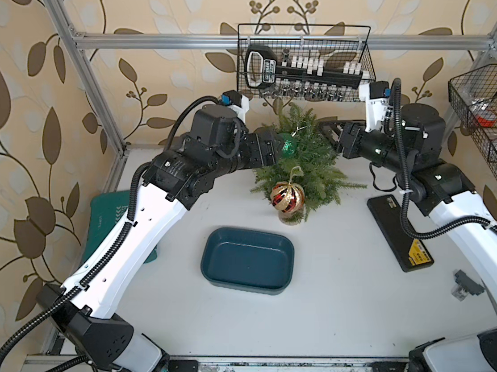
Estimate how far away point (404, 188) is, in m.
0.53
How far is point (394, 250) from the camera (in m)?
0.95
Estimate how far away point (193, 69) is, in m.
1.02
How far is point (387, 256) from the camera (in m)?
0.97
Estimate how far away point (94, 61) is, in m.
1.01
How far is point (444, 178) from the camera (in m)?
0.52
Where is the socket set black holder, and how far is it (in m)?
(308, 71), 0.841 m
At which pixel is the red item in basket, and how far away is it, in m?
(481, 121), 0.828 m
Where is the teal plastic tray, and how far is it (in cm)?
(265, 264), 94.0 cm
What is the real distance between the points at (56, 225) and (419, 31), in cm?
115.0
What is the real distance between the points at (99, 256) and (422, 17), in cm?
97.4
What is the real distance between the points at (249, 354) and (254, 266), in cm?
22.2
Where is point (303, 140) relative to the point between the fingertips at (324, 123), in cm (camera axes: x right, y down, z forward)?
-3.5, 2.8, 6.7
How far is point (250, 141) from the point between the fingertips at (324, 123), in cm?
18.9
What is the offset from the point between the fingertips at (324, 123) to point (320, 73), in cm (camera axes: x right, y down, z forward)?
2.1, -15.3, 14.6
